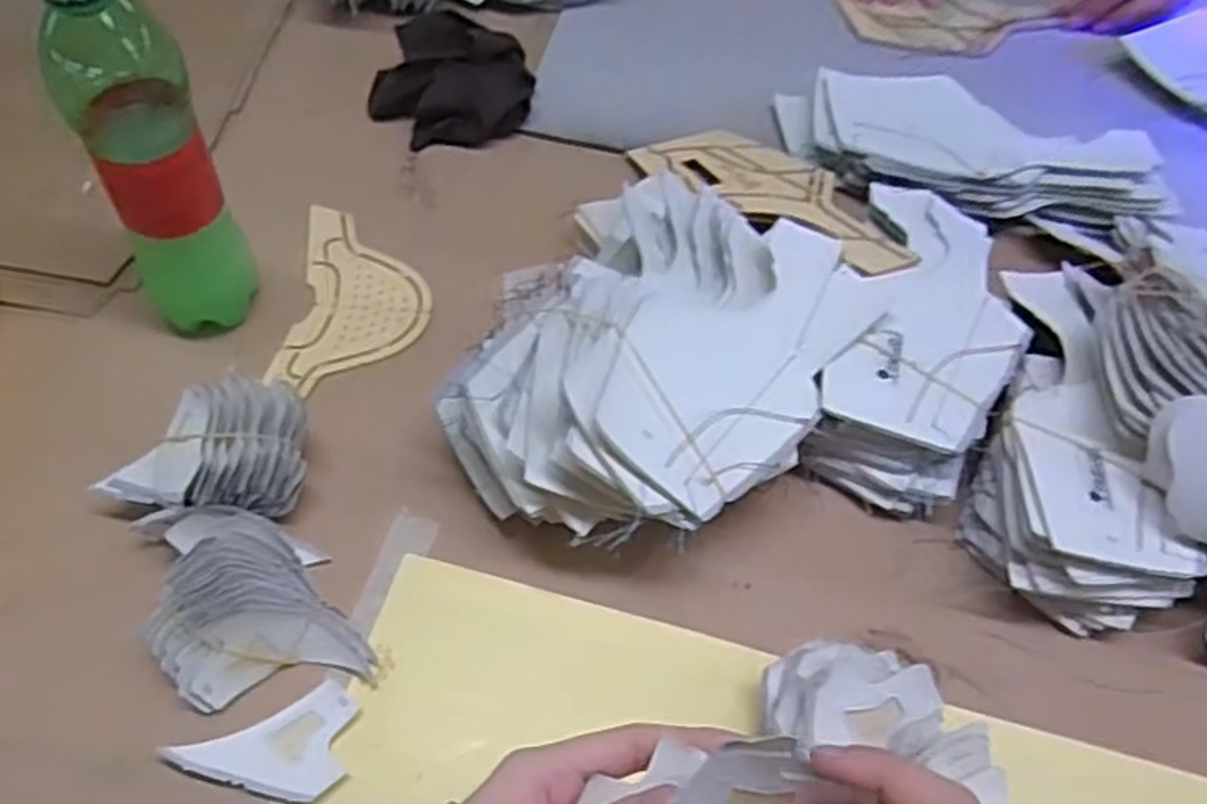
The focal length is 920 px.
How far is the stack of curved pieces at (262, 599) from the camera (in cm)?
42.8
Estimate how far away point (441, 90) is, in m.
0.585
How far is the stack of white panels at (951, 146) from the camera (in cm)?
57.0
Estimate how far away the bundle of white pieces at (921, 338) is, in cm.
48.6
